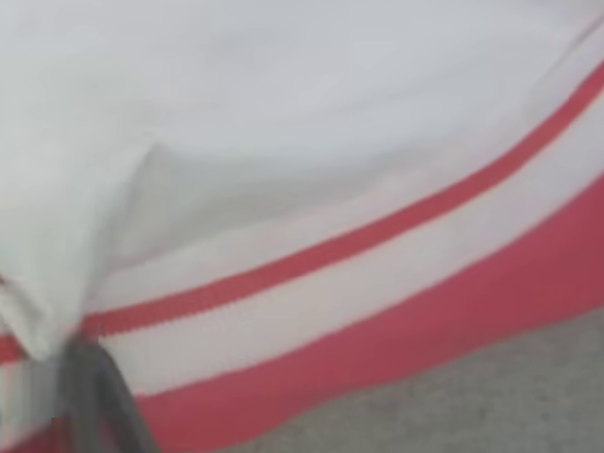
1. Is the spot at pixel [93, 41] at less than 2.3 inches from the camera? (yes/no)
no
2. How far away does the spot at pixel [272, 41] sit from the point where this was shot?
roughly 5 inches
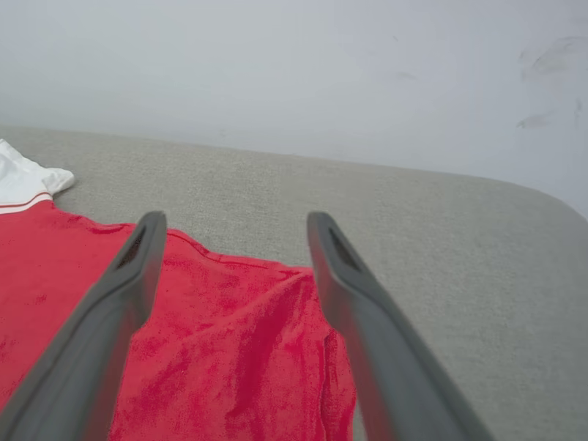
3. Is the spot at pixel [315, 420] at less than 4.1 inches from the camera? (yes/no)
no
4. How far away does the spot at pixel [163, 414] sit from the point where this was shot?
roughly 8 inches
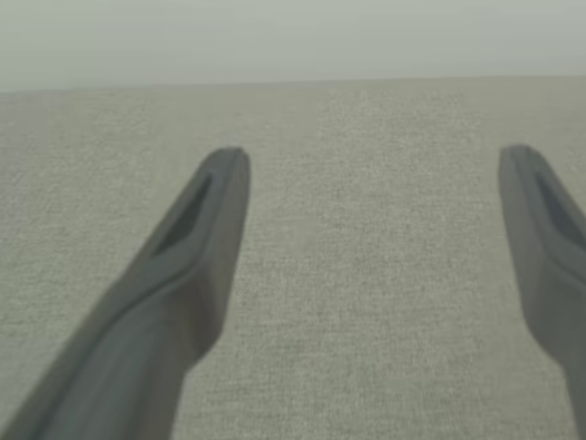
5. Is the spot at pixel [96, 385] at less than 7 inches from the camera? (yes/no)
yes
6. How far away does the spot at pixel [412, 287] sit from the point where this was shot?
roughly 11 inches
